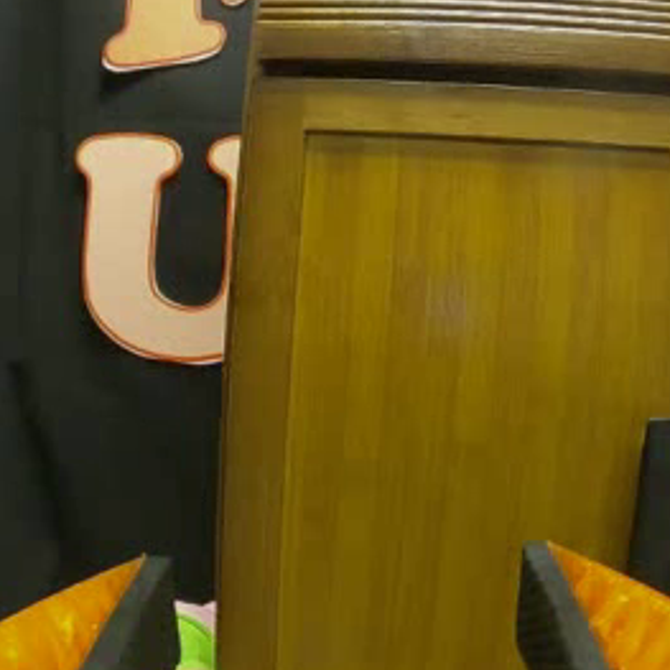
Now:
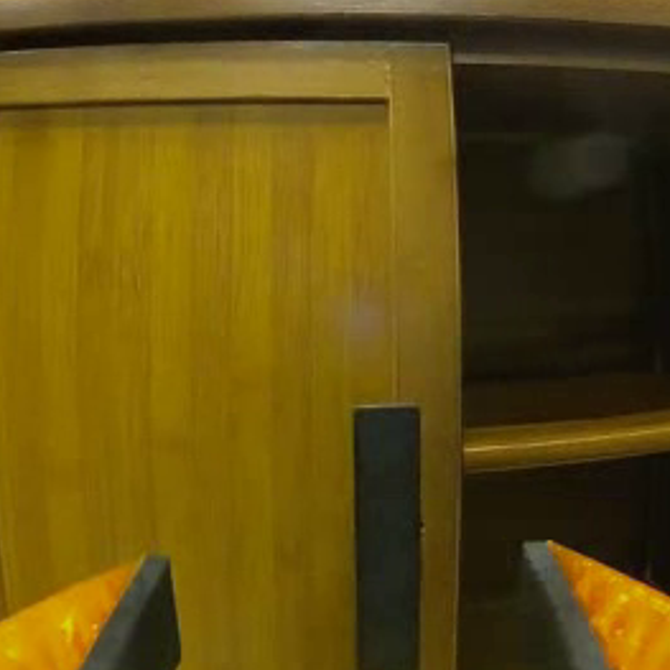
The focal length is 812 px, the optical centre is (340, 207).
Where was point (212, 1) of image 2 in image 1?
[508, 47]
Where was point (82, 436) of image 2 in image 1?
[380, 443]
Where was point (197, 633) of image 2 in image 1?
[459, 620]
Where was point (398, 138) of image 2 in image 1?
out of view
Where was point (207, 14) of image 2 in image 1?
[504, 58]
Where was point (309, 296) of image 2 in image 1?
[596, 322]
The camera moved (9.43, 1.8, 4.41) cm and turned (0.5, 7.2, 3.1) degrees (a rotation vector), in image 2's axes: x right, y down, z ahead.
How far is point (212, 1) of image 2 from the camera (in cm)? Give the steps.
In image 1: (508, 47)
Lens distortion: too large to triangulate
Depth by eye ~ 36.3 cm
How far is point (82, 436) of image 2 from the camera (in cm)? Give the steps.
In image 1: (380, 443)
Lens distortion: too large to triangulate
Depth by eye ~ 34.0 cm
